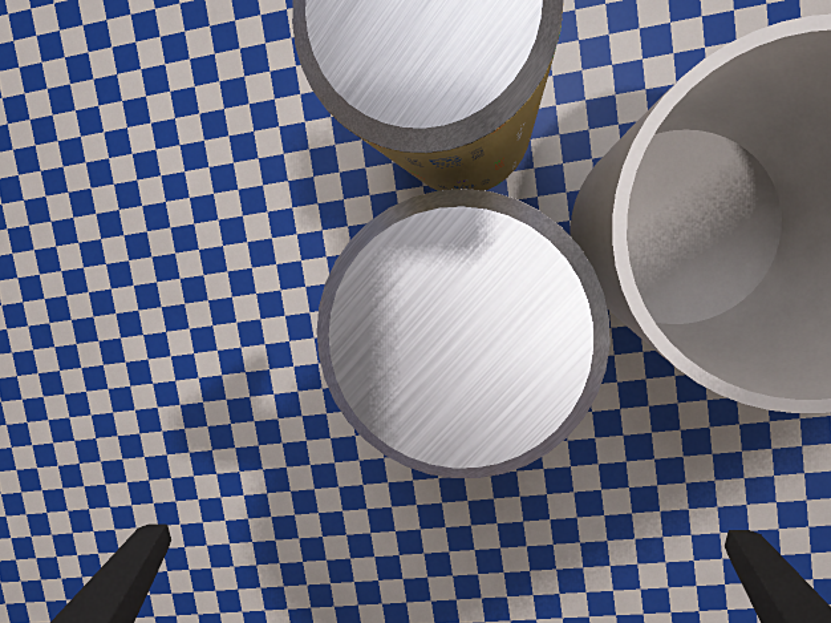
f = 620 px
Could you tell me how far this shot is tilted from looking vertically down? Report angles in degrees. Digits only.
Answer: 10
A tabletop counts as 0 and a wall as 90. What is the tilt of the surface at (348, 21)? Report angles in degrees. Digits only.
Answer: 0
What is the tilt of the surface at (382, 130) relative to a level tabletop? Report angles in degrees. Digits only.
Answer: 45
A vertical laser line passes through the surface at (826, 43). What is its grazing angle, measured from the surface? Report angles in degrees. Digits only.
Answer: 1
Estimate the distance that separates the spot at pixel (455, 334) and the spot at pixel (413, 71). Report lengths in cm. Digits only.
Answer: 5.4
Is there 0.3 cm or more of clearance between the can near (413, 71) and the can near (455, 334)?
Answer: Yes
